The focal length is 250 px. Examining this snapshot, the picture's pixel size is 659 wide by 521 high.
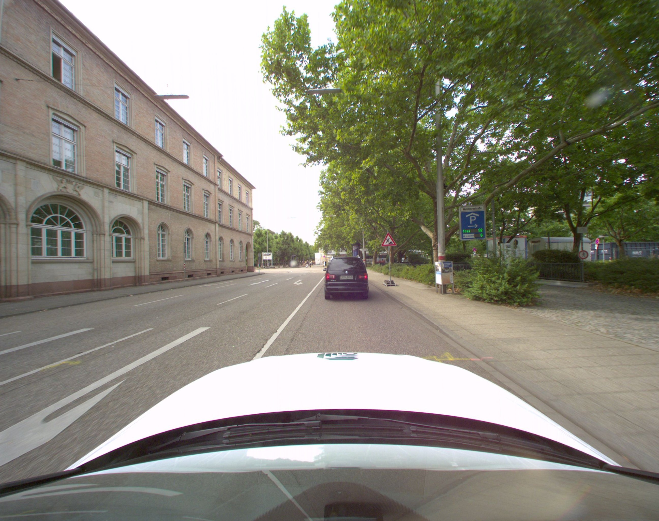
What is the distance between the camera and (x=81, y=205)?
12.9 metres

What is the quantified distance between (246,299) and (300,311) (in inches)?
139

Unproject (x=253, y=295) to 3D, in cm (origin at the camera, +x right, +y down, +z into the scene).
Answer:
(-362, 161, 1102)

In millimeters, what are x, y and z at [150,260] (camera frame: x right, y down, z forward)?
(-12939, 90, 17346)

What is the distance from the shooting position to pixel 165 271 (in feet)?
61.7

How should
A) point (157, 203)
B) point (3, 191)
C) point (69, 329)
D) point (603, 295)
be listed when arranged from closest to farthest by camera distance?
point (69, 329), point (603, 295), point (3, 191), point (157, 203)

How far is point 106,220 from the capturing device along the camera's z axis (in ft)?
45.9

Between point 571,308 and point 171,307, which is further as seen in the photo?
point 171,307

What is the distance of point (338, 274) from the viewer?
898 centimetres

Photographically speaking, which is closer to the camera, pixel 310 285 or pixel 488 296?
pixel 488 296

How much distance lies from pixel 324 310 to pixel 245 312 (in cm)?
236

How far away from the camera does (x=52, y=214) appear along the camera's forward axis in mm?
11804

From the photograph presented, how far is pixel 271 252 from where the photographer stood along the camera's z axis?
73.9 metres

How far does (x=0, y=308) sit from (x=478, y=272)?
16685 millimetres

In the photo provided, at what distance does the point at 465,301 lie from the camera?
25.9 ft

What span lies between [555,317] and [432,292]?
4578 millimetres

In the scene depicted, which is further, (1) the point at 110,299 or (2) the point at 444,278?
(1) the point at 110,299

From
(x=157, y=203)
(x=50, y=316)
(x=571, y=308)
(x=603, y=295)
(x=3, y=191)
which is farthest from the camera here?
(x=157, y=203)

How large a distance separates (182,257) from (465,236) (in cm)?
2120

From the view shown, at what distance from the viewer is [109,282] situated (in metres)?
14.1

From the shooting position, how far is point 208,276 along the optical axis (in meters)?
25.1

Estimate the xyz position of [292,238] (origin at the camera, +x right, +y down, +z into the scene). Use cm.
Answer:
(-1202, -580, 7159)

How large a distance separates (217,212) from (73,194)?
1491 cm
